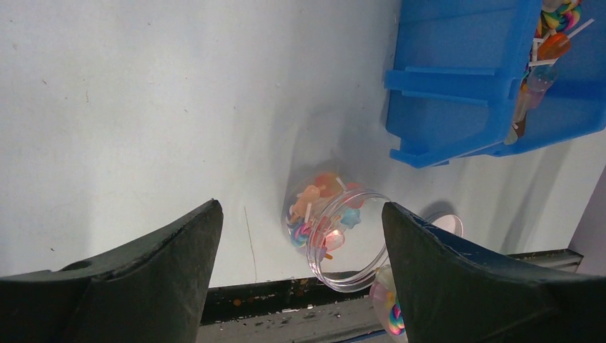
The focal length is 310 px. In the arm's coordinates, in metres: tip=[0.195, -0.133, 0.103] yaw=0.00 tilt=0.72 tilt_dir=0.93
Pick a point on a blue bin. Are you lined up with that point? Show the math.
Blue bin: pixel (457, 78)
Where the gripper would land if lowered vertically: (240, 158)
Offset right in the image ≈ 0.128 m
Offset up in the image ≈ 0.058 m
Image right, in the arm's axes = (cos(yaw), sin(yaw)) = (cos(0.00), sin(0.00)) = (1.000, 0.000)
Image up, in the arm's axes = (-sin(yaw), cos(yaw)) = (0.000, 1.000)
Move = offset right * image right + offset up * image up = 0.128 * (1.000, 0.000) + 0.058 * (0.000, 1.000) = (0.128, 0.058) m
Goal = tip + move = (0.195, -0.133) + (0.128, 0.058) = (0.323, -0.075) m
Length of the move = sqrt(0.128^2 + 0.058^2) = 0.141 m
Lined up (within 0.02 m)? 0.141 >= 0.02, so no
